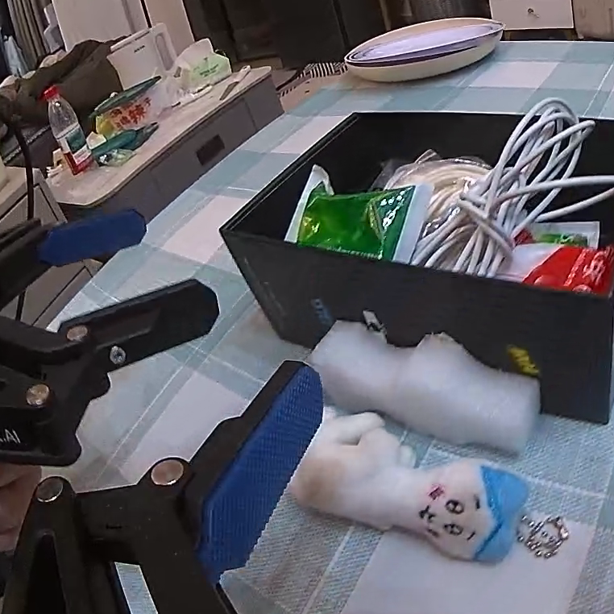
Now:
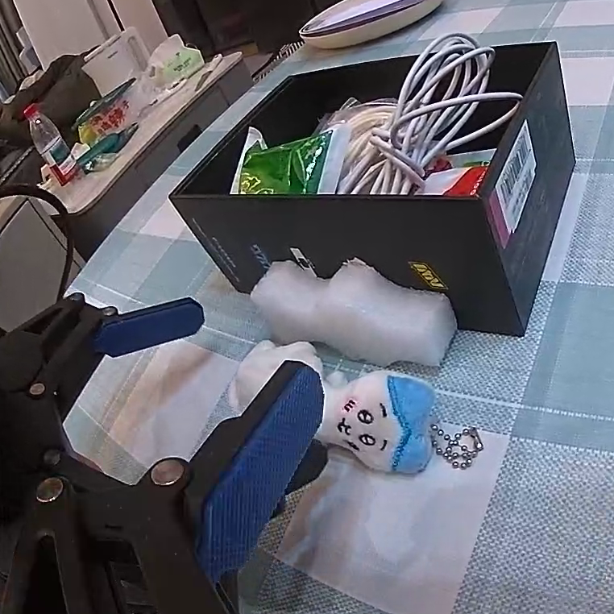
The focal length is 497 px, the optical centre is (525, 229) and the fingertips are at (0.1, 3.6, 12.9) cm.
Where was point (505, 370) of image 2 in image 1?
[589, 458]
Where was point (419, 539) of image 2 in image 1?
out of view
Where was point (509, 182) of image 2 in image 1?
out of view
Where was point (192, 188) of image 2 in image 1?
[245, 224]
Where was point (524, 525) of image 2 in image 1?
out of view
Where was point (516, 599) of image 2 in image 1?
out of view
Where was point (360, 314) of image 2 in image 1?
[446, 396]
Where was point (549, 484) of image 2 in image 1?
out of view
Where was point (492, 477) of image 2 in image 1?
[578, 567]
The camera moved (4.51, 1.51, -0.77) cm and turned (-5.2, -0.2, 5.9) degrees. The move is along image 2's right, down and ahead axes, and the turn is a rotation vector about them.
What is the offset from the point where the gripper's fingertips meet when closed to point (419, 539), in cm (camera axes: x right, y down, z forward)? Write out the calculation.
Same point in image 1: out of view, so can't triangulate
Estimated depth ~ 15.7 cm
Right of the camera ~ -4.0 cm
Down from the camera ~ 11.6 cm
Offset = (right, down, depth) - fingertips = (-4.0, 11.6, 15.7) - (0.1, 3.6, 12.9) = (-4.1, 8.0, 2.8) cm
Is that point where the fingertips would close? no
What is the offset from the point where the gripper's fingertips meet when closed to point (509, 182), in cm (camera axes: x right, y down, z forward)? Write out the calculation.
Same point in image 1: out of view, so can't triangulate
Estimated depth ~ 19.3 cm
Right of the camera = (x - centre x) * depth / focal length = (509 - 525) * 19.3 / 497 = -0.6 cm
Down from the camera = (y - centre y) * depth / focal length = (182 - 229) * 19.3 / 497 = -1.8 cm
Offset = (right, down, depth) - fingertips = (-0.6, -1.8, 19.3) - (0.1, 3.6, 12.9) = (-0.7, -5.4, 6.4) cm
Is that point where the fingertips would close? no
